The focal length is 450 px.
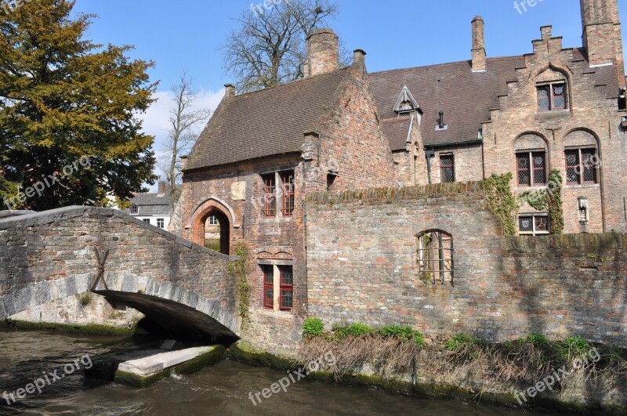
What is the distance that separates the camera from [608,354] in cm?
931

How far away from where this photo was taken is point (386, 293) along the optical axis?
1177 cm

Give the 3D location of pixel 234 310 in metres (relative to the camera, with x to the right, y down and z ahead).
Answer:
(-2.52, 3.28, 14.38)

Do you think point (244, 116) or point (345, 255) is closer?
point (345, 255)

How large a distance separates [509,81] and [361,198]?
11.3 m

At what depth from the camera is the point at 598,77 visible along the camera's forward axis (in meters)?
20.3

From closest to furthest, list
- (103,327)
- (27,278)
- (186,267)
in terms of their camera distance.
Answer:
(27,278) → (186,267) → (103,327)

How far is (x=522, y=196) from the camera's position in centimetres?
1947

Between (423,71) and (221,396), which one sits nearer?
(221,396)

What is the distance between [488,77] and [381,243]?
649 inches

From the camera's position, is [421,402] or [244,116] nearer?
[421,402]

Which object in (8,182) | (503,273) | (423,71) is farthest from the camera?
(423,71)

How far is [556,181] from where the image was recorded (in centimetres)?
1883

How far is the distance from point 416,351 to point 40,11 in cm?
1673

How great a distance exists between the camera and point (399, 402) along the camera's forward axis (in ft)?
35.4

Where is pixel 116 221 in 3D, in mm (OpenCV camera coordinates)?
(-4581, 310, 10461)

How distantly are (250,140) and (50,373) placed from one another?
383 inches

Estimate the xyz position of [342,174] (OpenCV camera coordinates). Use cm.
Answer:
(92, -108, 1444)

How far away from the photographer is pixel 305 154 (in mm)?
13172

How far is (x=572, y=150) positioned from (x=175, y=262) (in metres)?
16.7

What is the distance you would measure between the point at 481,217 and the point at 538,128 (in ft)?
35.6

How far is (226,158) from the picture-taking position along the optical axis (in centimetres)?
1559

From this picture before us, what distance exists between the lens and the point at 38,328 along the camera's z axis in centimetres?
1970
